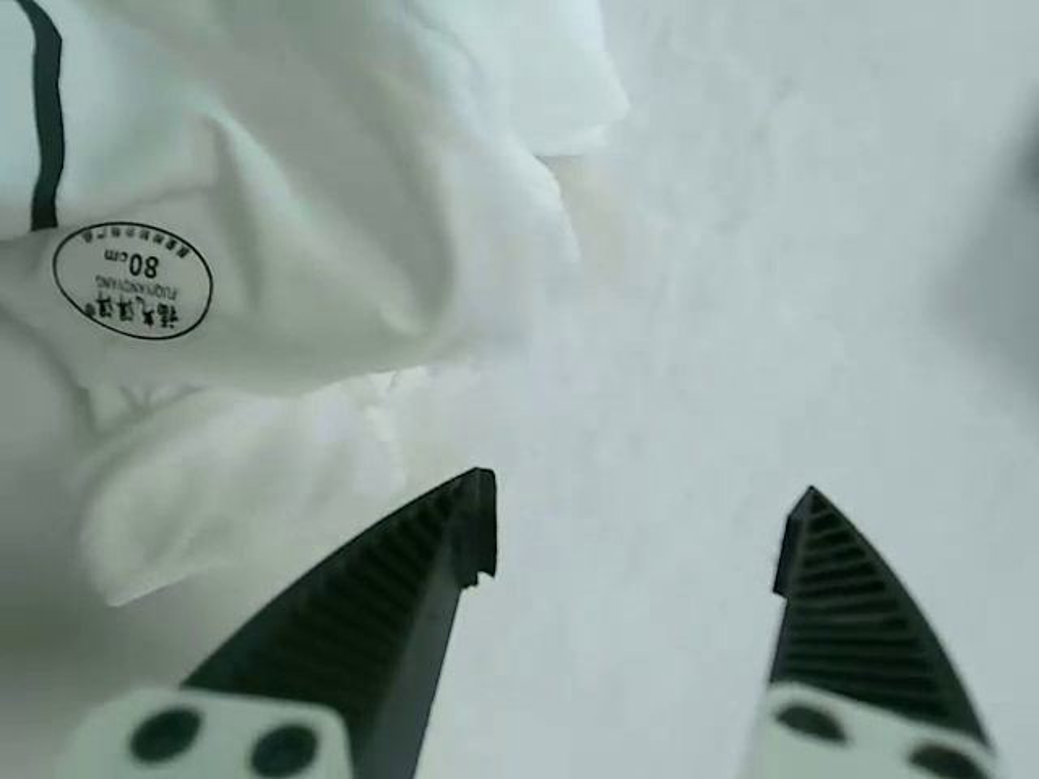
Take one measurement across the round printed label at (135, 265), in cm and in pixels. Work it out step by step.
Actual size ≈ 2.6 cm
Opposite edges: (118, 333), (146, 224)
Size in the image = sqrt((146 - 118)^2 + (333 - 224)^2) = 113 px
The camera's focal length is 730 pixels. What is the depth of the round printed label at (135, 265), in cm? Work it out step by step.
Depth = focal length * actual size / size in the image = 730 * 2.6 / 113 = 16.8 cm
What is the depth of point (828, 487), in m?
0.198
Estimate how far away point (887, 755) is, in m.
0.071
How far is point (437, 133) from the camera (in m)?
0.172
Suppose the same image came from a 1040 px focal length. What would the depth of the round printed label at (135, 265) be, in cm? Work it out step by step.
Depth = focal length * actual size / size in the image = 1040 * 2.6 / 113 = 23.9 cm
